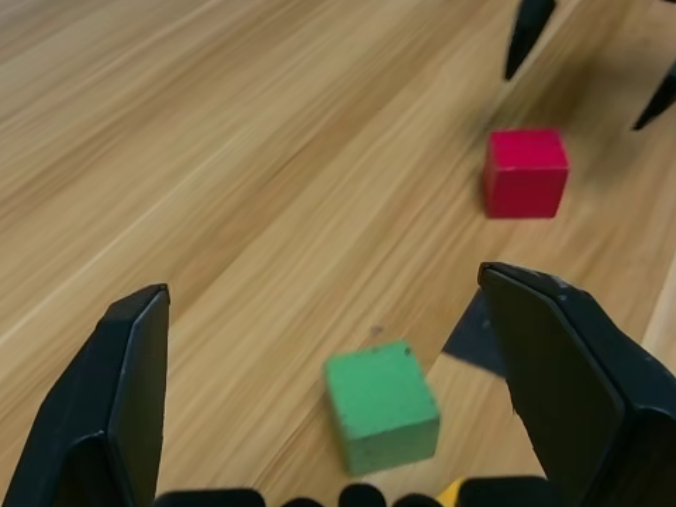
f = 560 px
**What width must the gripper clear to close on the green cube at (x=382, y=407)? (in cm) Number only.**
4.2

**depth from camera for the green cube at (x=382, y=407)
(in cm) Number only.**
23.1

